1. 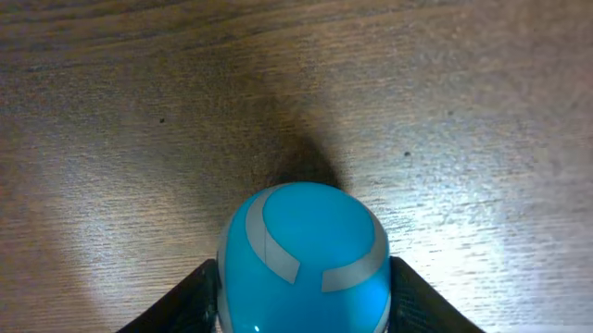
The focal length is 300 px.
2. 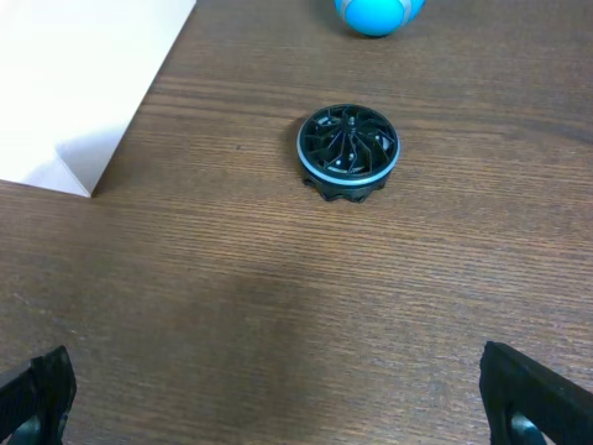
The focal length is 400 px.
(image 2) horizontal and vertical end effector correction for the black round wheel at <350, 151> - right by 4.2 cm and up by 1.9 cm
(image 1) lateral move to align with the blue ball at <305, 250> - right by 0.3 cm
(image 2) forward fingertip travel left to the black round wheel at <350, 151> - 12.9 cm
